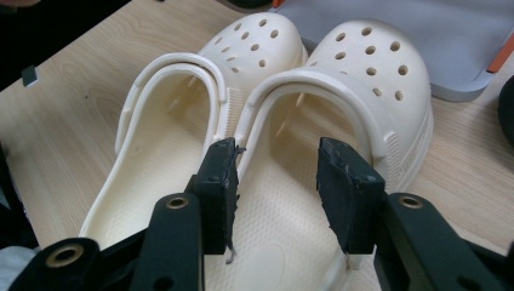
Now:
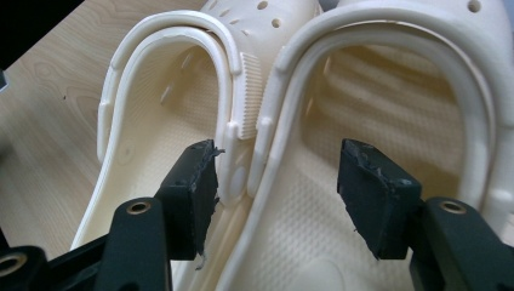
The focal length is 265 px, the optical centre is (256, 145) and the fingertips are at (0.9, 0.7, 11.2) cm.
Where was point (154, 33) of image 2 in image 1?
[169, 65]
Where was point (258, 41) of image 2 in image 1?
[245, 77]
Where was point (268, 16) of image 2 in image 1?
[257, 57]
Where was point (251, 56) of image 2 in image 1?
[236, 90]
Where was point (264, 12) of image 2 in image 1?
[255, 53]
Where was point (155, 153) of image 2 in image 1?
[158, 151]
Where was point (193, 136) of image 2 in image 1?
[190, 142]
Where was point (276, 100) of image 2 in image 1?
[247, 124]
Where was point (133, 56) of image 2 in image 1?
[152, 79]
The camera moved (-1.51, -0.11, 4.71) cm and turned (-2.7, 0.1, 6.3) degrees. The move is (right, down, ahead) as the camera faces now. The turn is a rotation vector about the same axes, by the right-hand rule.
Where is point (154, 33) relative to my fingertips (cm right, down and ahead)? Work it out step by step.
Match in image 1: (169, 65)
Lens distortion: small
Corrected for the turn = (169, 65) rotated by (2.7, -0.1, -6.3) degrees = (158, 61)
Parallax in y = 61 - 33 = 28 px
Pixels from centre = 61 - 145 = -84 px
Depth = (focal length * move down - pixels from centre * move ahead) / parallax = (265 * (-0.11) - (-84) * 4.71) / 28 = (-29.15 - (-395.64)) / 28 = 366.49 / 28 = 13.1 cm
Right of the camera = (x - centre x) * depth / focal length = (154 - 256) * 13.1 / 265 = -5.0 cm
Down from the camera = (y - centre y) * depth / focal length = (33 - 145) * 13.1 / 265 = -5.5 cm
Offset = (right, down, depth) - fingertips = (-5.0, -5.5, 13.1) - (0.9, 0.7, 11.2) = (-5.9, -6.2, 1.9) cm
Between the fingers? no
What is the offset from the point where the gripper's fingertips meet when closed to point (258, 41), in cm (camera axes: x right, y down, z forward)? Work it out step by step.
Match in image 1: (245, 77)
Lens distortion: small
Corrected for the turn = (245, 77) rotated by (2.7, -0.1, -6.3) degrees = (236, 65)
Parallax in y = 65 - 41 = 24 px
Pixels from centre = 65 - 145 = -80 px
Depth = (focal length * move down - pixels from centre * move ahead) / parallax = (265 * (-0.11) - (-80) * 4.71) / 24 = (-29.15 - (-376.8)) / 24 = 347.65 / 24 = 14.5 cm
Right of the camera = (x - centre x) * depth / focal length = (258 - 256) * 14.5 / 265 = 0.1 cm
Down from the camera = (y - centre y) * depth / focal length = (41 - 145) * 14.5 / 265 = -5.7 cm
Offset = (right, down, depth) - fingertips = (0.1, -5.7, 14.5) - (0.9, 0.7, 11.2) = (-0.8, -6.4, 3.3) cm
Between the fingers? no
